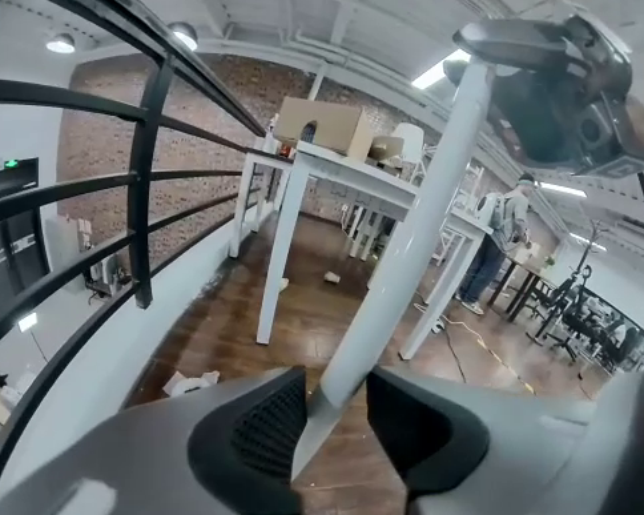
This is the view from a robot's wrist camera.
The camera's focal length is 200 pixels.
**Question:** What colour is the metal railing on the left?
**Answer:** The railing is black.

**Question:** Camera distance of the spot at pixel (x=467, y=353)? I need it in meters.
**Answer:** 1.14 m

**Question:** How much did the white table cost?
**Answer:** The photo can't show what the table cost.

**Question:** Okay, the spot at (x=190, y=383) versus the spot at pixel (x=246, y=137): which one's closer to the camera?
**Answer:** the spot at (x=190, y=383)

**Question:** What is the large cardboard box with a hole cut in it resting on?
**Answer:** It is resting on a white table.

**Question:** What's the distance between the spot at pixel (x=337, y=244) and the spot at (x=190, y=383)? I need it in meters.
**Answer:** 2.26 m

